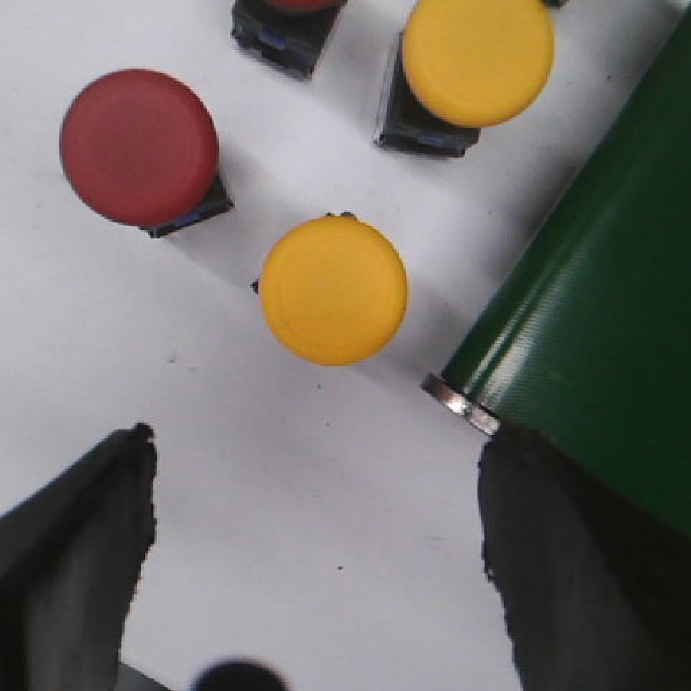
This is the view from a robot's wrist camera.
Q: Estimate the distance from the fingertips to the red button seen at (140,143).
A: 105 millimetres
